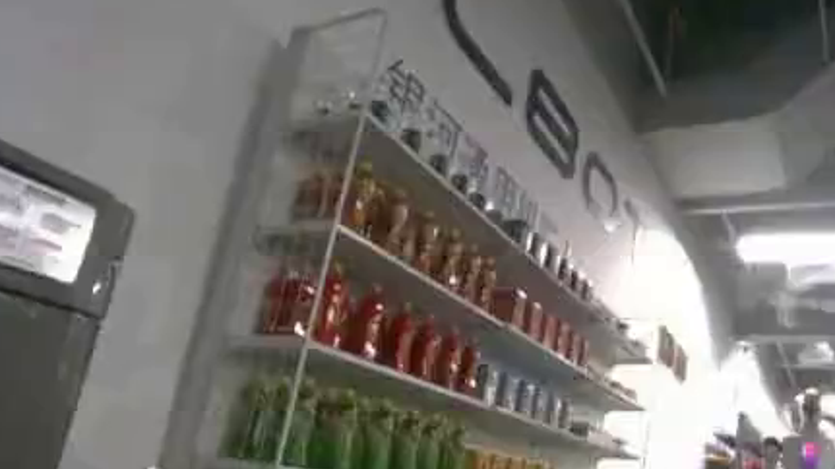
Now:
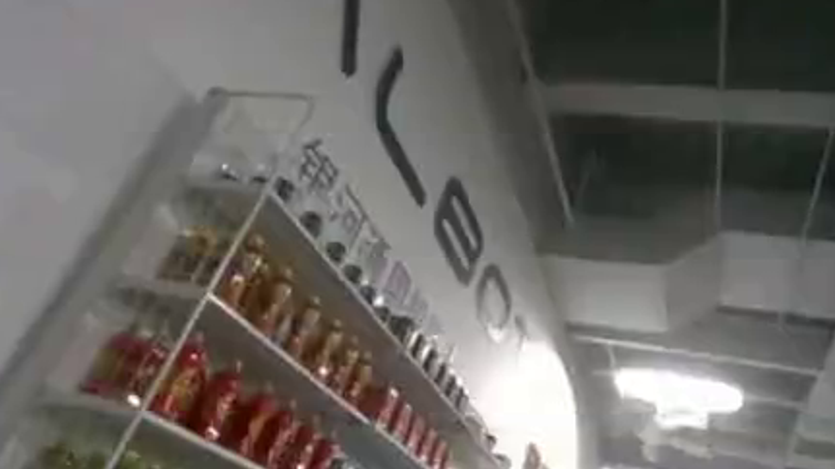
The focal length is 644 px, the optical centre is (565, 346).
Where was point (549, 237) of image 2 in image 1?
[644, 112]
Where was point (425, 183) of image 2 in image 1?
[508, 80]
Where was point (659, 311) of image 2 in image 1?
[774, 166]
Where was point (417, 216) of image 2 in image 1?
[507, 117]
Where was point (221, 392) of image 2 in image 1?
[370, 315]
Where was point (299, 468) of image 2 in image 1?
[451, 376]
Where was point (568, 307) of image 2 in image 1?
[676, 182]
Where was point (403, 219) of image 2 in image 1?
[495, 125]
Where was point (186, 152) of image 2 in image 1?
[286, 95]
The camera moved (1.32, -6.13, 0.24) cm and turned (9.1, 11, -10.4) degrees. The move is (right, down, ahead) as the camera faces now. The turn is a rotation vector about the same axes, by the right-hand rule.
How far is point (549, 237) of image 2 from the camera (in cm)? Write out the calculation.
Same point in image 1: (644, 112)
Lens distortion: small
Corrected for the turn = (644, 112) rotated by (-9.1, -11, 10.4) degrees = (549, 230)
Disparity in y = 230 − 237 = -7 px, too small to triangulate
Estimated depth ≈ 510.3 cm
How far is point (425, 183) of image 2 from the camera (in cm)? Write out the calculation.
Same point in image 1: (508, 80)
Lens distortion: small
Corrected for the turn = (508, 80) rotated by (-9.1, -11, 10.4) degrees = (426, 171)
Disparity in y = 171 − 183 = -12 px
Pixels from centre = 171 − 346 = -175 px
Depth = (focal length × move down − pixels from centre × move ahead) ÷ disparity = (644 × (-6.13) − (-175) × 0.24) ÷ (-12) = (-3947.72 − (-42)) ÷ (-12) = -3905.72 ÷ (-12) = 325.5 cm
